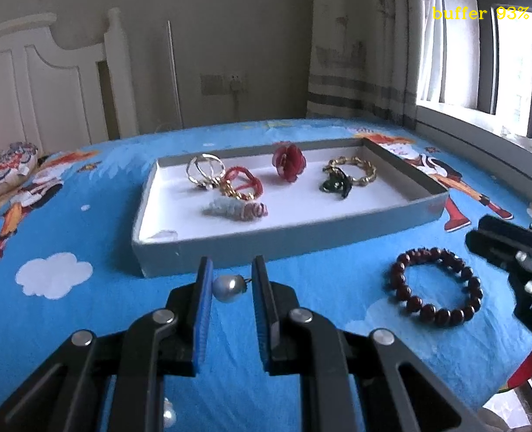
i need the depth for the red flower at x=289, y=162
Depth: 11.9 inches.
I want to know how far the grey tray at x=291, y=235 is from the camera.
7.7 inches, roughly.
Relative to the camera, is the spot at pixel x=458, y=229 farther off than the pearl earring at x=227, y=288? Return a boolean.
true
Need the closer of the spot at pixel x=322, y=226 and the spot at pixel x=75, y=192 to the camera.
The spot at pixel x=322, y=226.
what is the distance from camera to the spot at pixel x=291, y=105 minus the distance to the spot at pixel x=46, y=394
The spot at pixel x=291, y=105 sits 38.7 inches further back.
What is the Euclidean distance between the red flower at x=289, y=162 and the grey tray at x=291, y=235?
About 5.1 inches, straight-line.
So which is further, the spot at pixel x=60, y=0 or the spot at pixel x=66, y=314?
Probably the spot at pixel x=60, y=0.
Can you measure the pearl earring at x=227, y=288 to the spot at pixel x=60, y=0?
It comes to 47.0 inches.
